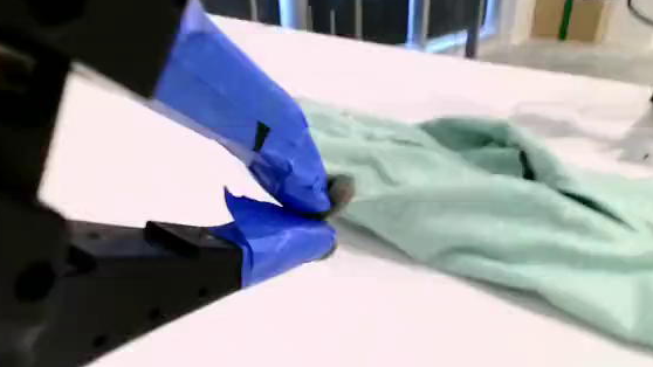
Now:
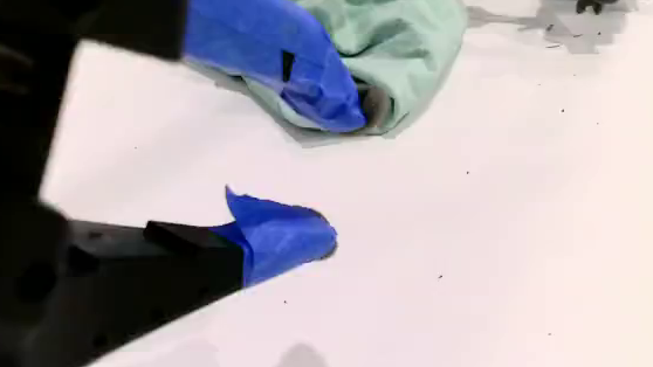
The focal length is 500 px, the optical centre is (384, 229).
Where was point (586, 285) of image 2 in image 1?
out of view
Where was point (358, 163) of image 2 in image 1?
[442, 281]
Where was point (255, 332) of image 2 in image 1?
out of view
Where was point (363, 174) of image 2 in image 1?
[446, 295]
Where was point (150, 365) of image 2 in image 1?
out of view
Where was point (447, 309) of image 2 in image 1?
out of view
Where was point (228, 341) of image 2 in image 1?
out of view
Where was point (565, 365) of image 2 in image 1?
out of view
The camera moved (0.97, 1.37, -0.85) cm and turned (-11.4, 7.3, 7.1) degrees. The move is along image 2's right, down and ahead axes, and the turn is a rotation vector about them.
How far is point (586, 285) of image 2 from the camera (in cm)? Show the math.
Same point in image 1: out of view, so can't triangulate
Estimated depth ≈ 17.7 cm
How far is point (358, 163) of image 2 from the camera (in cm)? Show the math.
Same point in image 1: (442, 281)
Lens distortion: too large to triangulate
Estimated depth ≈ 23.6 cm
